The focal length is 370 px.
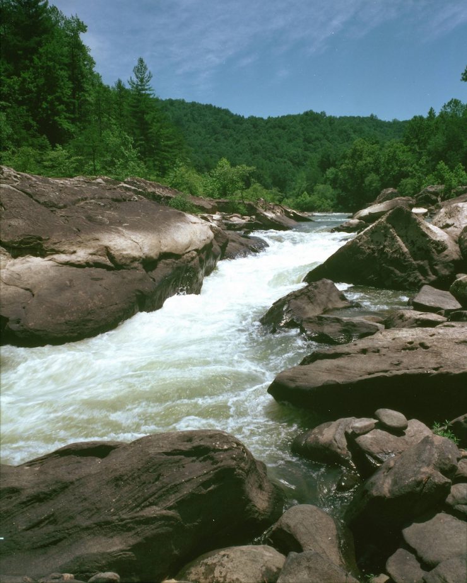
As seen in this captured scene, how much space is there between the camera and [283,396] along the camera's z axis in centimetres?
503

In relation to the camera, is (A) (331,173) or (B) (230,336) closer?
(B) (230,336)

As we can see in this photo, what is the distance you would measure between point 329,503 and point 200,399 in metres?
2.41

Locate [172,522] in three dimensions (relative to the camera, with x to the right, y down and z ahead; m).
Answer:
(-0.44, 1.68, 2.70)

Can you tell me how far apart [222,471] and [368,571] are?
1217mm

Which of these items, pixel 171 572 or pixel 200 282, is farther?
pixel 200 282

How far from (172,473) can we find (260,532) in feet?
2.80

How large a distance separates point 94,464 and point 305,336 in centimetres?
491

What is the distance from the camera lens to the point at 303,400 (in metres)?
4.82

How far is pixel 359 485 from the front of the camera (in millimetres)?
3453

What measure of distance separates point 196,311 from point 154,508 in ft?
23.2

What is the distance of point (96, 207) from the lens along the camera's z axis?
10234mm

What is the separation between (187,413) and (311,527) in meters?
2.47

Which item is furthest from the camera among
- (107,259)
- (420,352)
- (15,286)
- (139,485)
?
(107,259)

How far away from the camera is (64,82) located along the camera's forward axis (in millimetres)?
25344

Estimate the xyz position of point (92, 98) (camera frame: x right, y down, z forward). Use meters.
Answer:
(-10.99, -15.05, 29.02)

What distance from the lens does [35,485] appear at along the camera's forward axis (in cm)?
314

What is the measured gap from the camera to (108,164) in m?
19.2

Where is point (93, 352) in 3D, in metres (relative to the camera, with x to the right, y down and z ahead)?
(-2.68, 1.16, 7.11)

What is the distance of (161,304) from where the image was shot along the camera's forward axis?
31.6 ft

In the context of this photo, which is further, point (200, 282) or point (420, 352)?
point (200, 282)

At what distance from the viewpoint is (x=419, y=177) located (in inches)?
1834

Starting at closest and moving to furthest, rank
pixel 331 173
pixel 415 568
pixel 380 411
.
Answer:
pixel 415 568, pixel 380 411, pixel 331 173
